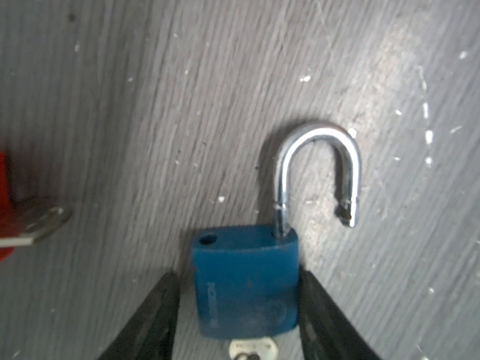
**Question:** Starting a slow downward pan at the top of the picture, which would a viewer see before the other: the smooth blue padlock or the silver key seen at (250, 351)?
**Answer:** The smooth blue padlock

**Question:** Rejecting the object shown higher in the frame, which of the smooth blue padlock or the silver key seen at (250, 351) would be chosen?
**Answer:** The silver key

